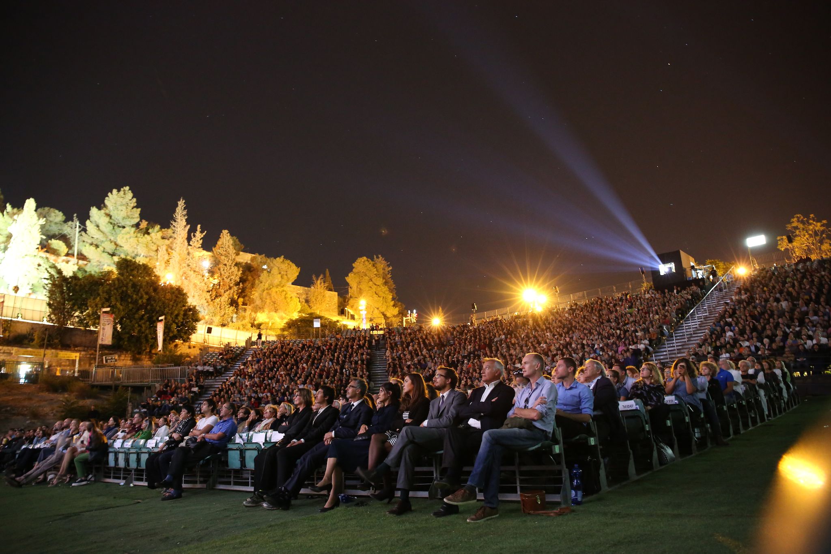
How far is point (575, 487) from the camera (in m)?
4.25
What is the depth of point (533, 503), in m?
4.04
